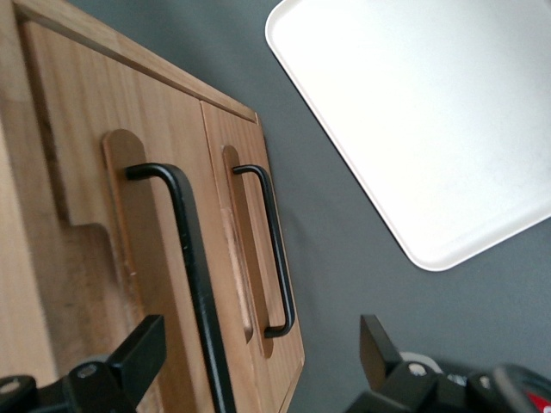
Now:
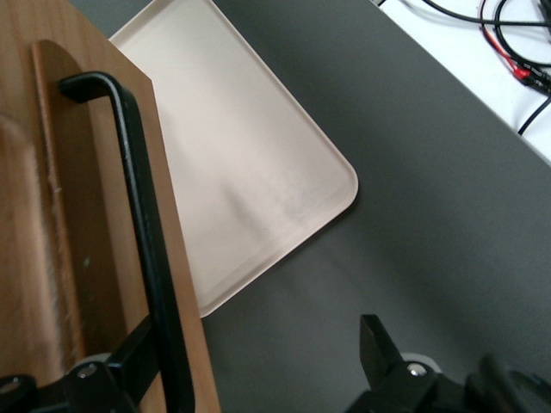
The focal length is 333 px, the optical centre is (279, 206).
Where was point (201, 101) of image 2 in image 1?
[452, 33]
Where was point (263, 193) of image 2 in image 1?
[524, 146]
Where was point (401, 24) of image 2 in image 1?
out of view
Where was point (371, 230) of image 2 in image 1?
out of view
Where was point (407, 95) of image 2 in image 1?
out of view
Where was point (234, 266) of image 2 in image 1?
[478, 222]
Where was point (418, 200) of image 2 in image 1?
out of view
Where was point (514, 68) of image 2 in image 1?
out of view
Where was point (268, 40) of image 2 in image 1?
out of view
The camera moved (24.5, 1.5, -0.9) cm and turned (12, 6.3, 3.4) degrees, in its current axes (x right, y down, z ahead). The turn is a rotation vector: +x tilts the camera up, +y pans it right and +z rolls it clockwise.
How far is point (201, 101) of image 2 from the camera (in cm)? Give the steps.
Match in image 1: (452, 33)
Lens distortion: small
Corrected for the turn = (452, 33) rotated by (-12, -6.3, -3.4) degrees = (389, 112)
Shift in x = 389 - 201 = 188 px
Pixels from centre = 389 - 279 = 110 px
Depth = (focal length * move right - pixels from centre * move ahead) / shift = (333 * 24.5 - 110 * (-0.9)) / 188 = (8158.5 - (-99)) / 188 = 8257.5 / 188 = 43.9 cm
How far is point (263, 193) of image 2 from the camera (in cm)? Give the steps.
Match in image 1: (524, 146)
Lens distortion: small
Corrected for the turn = (524, 146) rotated by (-12, -6.3, -3.4) degrees = (466, 206)
Shift in x = 466 - 263 = 203 px
Pixels from centre = 466 - 279 = 187 px
Depth = (focal length * move right - pixels from centre * move ahead) / shift = (333 * 24.5 - 187 * (-0.9)) / 203 = (8158.5 - (-168.3)) / 203 = 8326.8 / 203 = 41.0 cm
